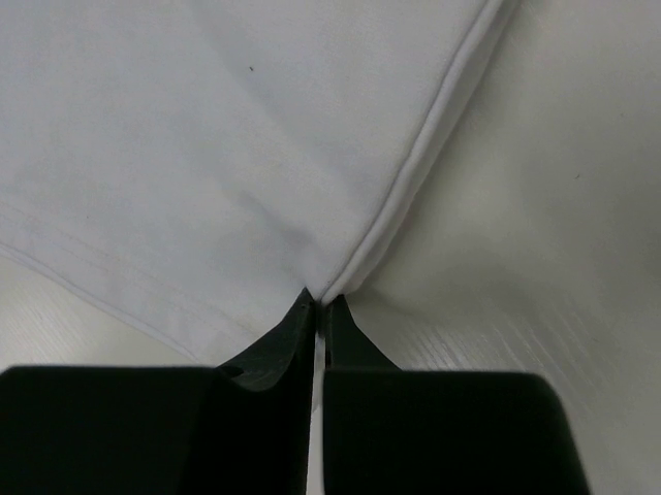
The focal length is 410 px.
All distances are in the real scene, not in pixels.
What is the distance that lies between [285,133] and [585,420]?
136mm

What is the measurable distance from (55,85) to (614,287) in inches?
8.52

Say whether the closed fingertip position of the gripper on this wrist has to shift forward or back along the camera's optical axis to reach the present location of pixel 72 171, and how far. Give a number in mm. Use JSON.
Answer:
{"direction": "forward", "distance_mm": 25}

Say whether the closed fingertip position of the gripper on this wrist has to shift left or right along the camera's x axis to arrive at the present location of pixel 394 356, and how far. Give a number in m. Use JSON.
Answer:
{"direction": "right", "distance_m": 0.026}

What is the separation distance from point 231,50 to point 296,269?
77mm

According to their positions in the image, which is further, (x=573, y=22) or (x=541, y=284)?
(x=541, y=284)

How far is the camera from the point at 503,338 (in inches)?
5.18

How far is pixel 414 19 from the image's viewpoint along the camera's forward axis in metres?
0.109

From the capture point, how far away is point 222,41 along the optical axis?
0.437 ft

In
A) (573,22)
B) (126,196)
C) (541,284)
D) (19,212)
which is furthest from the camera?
(19,212)

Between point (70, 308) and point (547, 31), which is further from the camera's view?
point (70, 308)

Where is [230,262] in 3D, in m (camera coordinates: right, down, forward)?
(-0.042, 0.007, 0.156)

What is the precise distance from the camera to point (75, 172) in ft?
0.570

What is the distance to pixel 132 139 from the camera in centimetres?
15.8

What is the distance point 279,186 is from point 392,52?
55mm

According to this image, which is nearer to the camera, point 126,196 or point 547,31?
point 547,31

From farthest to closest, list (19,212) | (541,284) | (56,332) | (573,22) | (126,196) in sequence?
(56,332) → (19,212) → (126,196) → (541,284) → (573,22)

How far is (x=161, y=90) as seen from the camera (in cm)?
14.7

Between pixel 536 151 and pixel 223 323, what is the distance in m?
0.131

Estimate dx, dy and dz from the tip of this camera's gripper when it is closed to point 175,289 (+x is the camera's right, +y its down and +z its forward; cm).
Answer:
(-6.4, 0.0, 2.2)

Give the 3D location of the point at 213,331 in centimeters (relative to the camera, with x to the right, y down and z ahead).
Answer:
(-5.3, 3.7, 17.0)

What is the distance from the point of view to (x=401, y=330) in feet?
0.472

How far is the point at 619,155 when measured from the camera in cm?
10.6

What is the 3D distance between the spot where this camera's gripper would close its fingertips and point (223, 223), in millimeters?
46

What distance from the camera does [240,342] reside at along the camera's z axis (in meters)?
0.167

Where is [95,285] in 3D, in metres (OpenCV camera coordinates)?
(-0.113, 0.019, 0.186)
